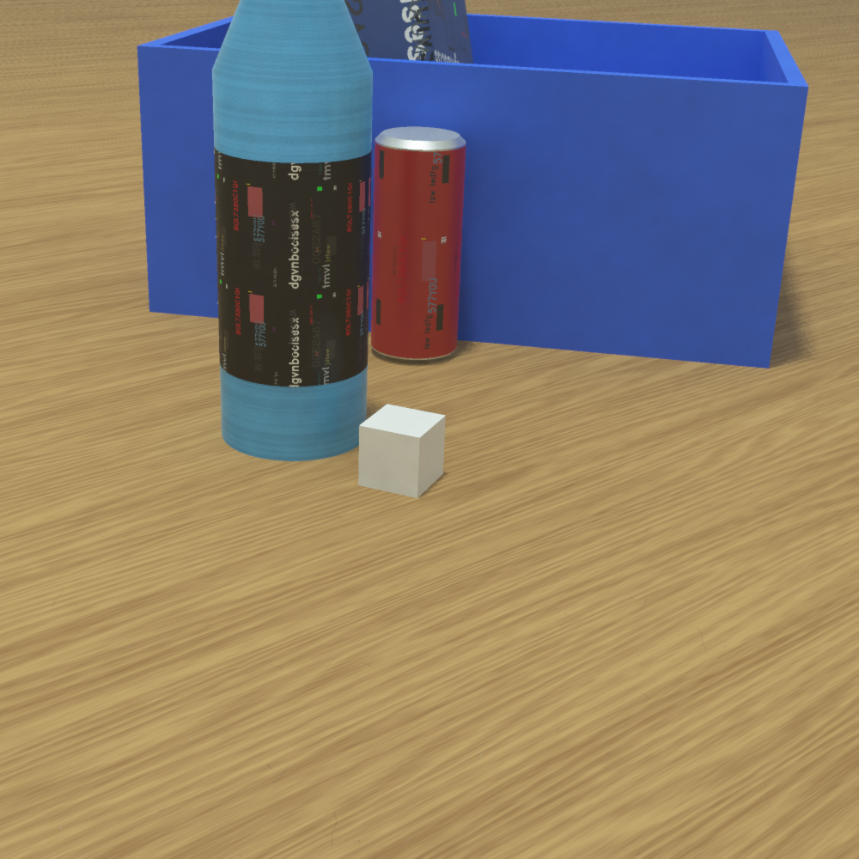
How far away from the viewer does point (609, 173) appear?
2.644 ft

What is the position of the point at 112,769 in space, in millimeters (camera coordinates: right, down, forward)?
(-104, 112, 447)

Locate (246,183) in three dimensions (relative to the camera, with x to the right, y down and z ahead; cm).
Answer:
(-8.5, -11.5, 63.1)

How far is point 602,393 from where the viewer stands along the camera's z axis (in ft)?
2.569

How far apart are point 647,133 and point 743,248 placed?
0.090 metres

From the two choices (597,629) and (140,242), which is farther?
(140,242)

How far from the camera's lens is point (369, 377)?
794mm

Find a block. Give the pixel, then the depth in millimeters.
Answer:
(401,450), 640 millimeters

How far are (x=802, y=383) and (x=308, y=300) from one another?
326 millimetres

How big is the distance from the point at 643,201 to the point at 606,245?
1.37 inches

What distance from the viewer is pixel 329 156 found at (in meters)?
0.627

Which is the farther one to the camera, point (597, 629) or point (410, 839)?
point (597, 629)

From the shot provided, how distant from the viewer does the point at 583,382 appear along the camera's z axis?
0.799m

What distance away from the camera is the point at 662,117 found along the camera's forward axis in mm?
788

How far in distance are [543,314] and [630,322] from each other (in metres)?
0.054

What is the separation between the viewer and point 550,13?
9.257ft

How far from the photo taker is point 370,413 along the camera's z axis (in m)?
0.742

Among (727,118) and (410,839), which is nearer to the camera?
(410,839)
